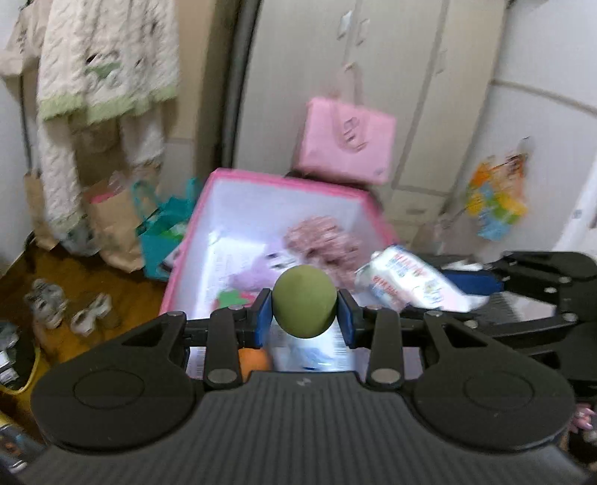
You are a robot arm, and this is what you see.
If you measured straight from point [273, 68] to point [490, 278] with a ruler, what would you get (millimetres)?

916

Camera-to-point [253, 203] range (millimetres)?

359

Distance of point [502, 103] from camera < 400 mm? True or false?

false

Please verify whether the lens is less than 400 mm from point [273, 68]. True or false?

false

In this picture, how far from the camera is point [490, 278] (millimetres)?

157

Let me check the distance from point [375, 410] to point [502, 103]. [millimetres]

1347

